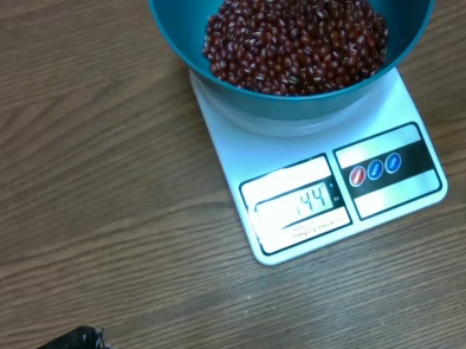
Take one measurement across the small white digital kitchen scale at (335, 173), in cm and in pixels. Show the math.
True size ≈ 15.0 cm
Edge pixels: (225, 173), (412, 102)
Apparent size = sqrt((412 - 225)^2 + (173 - 102)^2) = 200 px
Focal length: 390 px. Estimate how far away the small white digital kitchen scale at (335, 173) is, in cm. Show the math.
Depth = focal length * true size / apparent size = 390 * 15.0 / 200 = 29.2 cm
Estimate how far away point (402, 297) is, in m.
0.280
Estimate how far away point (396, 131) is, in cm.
28.7
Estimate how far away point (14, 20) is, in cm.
33.1
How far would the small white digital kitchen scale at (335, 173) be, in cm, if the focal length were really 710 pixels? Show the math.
Depth = focal length * true size / apparent size = 710 * 15.0 / 200 = 53.2 cm
